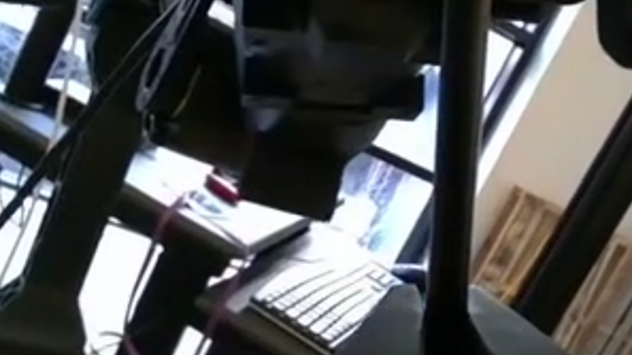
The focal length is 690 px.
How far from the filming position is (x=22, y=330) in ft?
1.63

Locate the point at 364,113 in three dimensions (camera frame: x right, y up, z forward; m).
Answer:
(0.013, 0.017, 0.186)

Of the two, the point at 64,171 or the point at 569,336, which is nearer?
the point at 64,171

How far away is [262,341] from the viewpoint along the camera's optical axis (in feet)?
2.92

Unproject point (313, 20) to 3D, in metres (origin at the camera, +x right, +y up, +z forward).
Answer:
(0.000, 0.032, 0.143)

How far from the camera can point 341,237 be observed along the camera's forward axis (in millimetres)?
1423

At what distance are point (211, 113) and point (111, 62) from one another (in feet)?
0.79

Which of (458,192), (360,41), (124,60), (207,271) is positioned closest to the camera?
(458,192)

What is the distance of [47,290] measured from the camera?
0.51m

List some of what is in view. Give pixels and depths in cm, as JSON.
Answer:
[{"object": "thin stem", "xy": [445, 296], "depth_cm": 9.1}]

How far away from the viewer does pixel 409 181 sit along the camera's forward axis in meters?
3.66

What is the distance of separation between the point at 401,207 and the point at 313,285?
2.64 m

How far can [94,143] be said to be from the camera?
497 mm

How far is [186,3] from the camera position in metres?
0.28

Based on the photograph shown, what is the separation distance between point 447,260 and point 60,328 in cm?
47.5

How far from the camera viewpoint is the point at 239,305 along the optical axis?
0.92 m

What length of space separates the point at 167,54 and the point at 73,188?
10.34 inches

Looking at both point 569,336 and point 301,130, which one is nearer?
point 301,130
